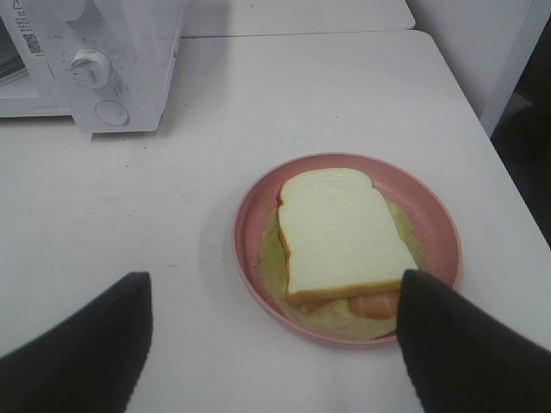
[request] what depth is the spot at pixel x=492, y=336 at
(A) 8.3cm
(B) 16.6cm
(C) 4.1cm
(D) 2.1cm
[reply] A
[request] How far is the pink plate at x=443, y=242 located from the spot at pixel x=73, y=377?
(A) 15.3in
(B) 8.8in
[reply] A
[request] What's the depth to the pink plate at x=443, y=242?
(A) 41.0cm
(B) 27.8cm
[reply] A
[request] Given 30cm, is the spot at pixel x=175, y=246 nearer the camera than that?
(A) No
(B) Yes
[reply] A
